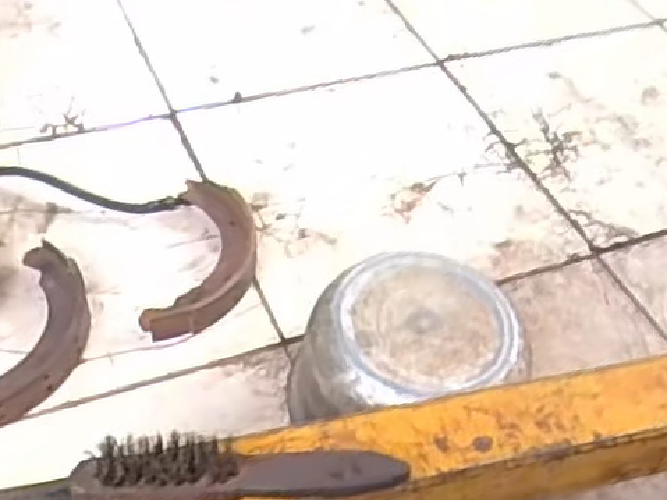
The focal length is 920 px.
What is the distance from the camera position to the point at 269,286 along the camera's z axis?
1.017 m

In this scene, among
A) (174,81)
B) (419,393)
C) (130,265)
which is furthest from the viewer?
(174,81)

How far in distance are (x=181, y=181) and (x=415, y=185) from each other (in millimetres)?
288

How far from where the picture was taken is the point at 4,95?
1.200 m

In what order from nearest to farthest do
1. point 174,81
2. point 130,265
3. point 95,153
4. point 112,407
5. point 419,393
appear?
1. point 419,393
2. point 112,407
3. point 130,265
4. point 95,153
5. point 174,81

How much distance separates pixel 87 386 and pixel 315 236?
0.319m

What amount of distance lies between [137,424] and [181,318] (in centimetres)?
12.5

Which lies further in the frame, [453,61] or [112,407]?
[453,61]

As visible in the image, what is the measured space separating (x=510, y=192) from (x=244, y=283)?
369 millimetres

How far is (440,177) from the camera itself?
1156 millimetres

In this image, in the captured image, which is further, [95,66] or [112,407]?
[95,66]

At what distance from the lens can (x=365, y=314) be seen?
0.841m

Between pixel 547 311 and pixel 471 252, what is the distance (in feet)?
0.376

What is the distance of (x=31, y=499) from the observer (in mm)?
652

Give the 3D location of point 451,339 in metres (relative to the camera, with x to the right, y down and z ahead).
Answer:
(0.107, 0.080, 0.836)

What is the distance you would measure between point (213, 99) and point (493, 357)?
600mm

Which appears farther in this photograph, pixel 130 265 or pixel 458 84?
pixel 458 84

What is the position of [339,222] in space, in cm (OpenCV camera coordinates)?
(0.7, -3.3, 109.7)

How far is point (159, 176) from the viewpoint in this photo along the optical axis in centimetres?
112.1

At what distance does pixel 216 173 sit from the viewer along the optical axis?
1148 mm

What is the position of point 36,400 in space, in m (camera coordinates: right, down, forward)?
(-0.278, 0.141, 0.870)

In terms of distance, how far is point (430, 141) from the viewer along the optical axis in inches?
47.79

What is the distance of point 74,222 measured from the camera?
1.064 metres
